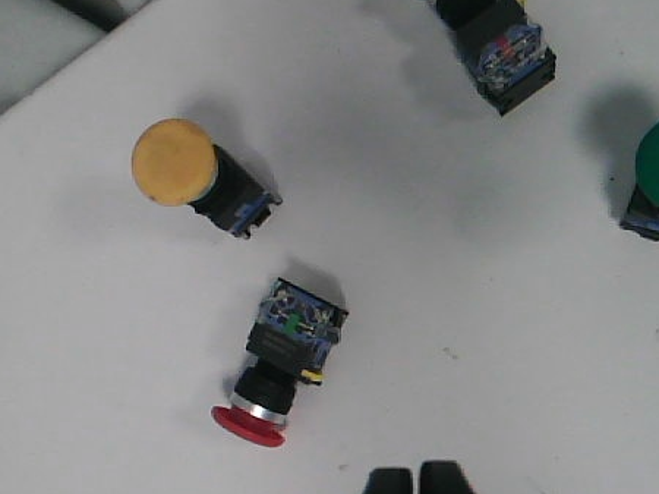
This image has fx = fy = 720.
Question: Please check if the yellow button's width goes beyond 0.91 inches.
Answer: Yes

